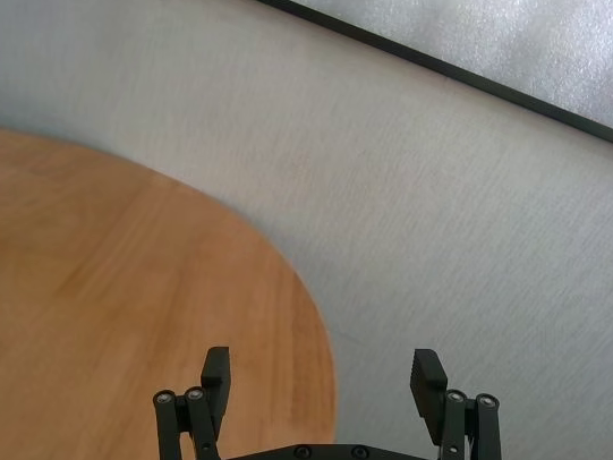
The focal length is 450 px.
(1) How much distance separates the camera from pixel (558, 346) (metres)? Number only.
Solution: 0.556
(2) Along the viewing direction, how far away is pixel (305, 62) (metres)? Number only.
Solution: 0.502
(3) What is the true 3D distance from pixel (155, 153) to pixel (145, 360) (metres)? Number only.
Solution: 0.343
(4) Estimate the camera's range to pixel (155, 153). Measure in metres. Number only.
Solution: 0.585
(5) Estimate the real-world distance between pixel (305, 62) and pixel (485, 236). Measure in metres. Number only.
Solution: 0.287
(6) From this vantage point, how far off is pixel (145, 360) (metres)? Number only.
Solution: 0.316
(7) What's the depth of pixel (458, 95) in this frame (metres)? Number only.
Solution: 0.480
